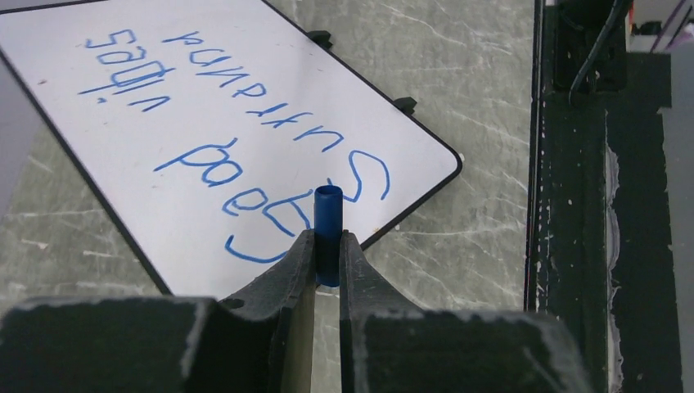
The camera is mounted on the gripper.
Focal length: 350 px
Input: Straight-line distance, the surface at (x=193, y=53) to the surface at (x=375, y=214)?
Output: Approximately 26.6 centimeters.
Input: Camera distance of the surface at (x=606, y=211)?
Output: Somewhere near 35.2 centimeters.
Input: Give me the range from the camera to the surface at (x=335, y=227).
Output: 13.8 centimeters from the camera.
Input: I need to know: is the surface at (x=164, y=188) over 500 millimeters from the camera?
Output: nope
